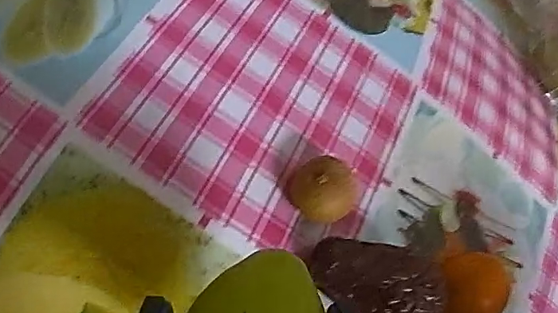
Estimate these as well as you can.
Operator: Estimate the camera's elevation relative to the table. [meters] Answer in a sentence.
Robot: The camera is at 0.166 meters.
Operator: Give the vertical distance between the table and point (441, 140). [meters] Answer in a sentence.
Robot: It's 0.000 meters up.
